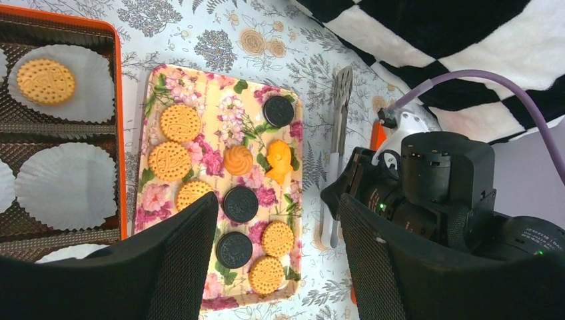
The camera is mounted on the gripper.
For the black cookie at (234, 249), the width is 1.8 inches.
The scene depth at the black cookie at (234, 249) is 14.1 inches.
Of the round tan cookie at (46, 79) and the floral tray at (226, 99), the more distant from the viewpoint is the floral tray.
